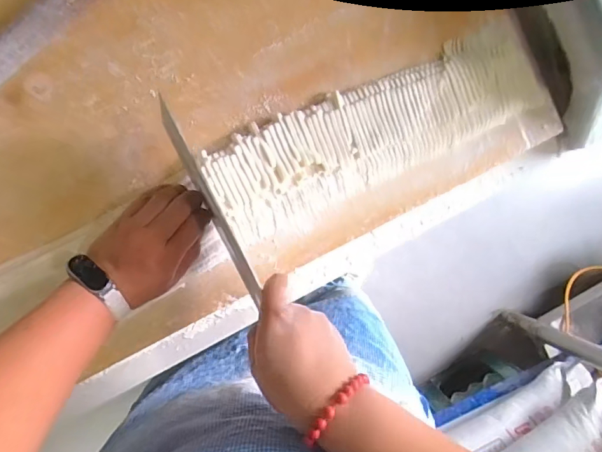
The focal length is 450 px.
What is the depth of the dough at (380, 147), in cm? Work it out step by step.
Edge pixels: (222, 208), (533, 72)
Actual size ≈ 37.2 cm
Size in the image = √((533 - 222)² + (208 - 72)²) = 339 px
Depth = focal length · actual size / size in the image = 450 · 37.2 / 339 = 49.4 cm
